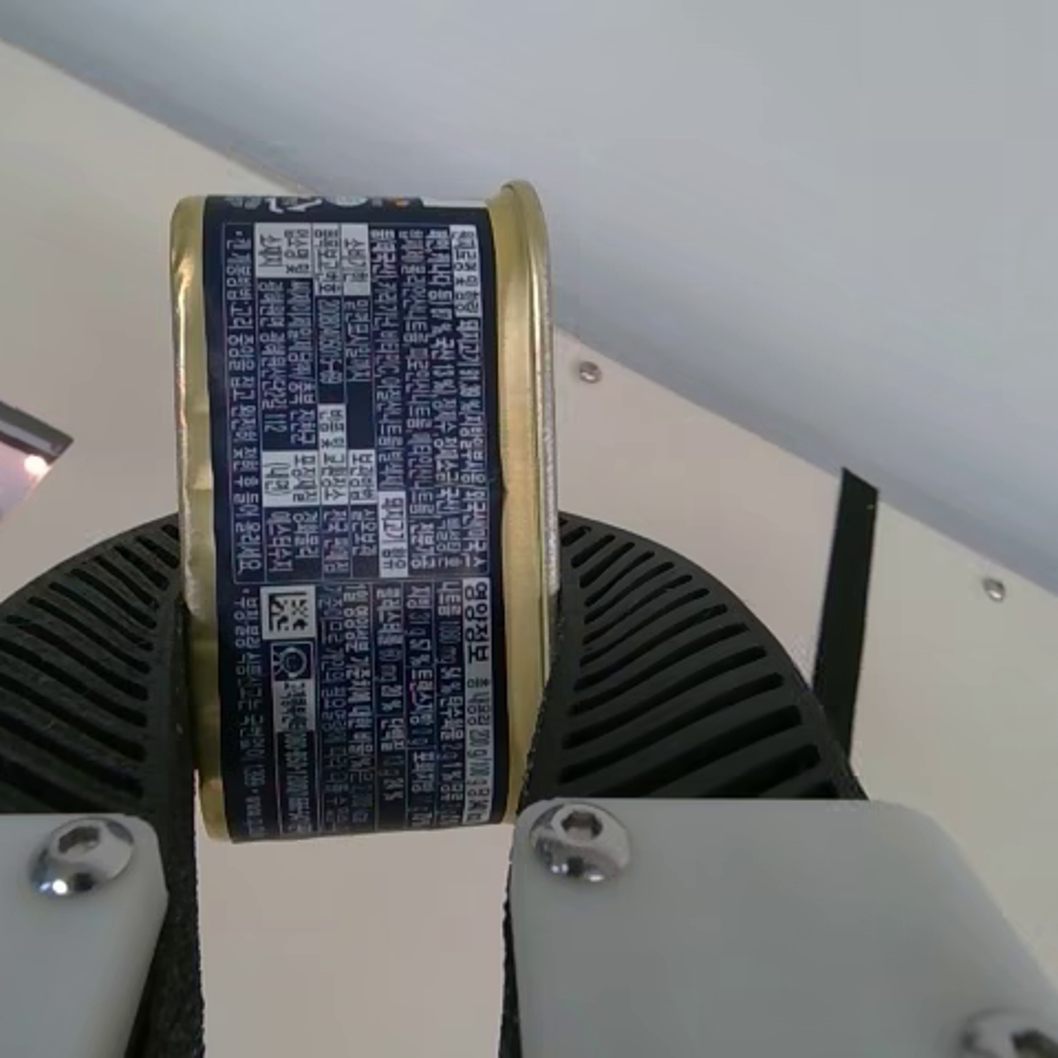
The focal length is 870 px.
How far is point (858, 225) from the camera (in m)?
0.427
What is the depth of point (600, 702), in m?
0.088
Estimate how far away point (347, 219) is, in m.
0.103
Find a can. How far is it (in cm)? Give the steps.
Location: (366, 430)
Endpoints: (356, 199), (382, 829)
Size in pixels = sqrt((382 - 356)**2 + (829 - 199)**2) = 631 px
True size ~ 7.7 cm
Distance = focal length * true size / size in pixels = 870 * 7.7 / 631 = 10.6 cm
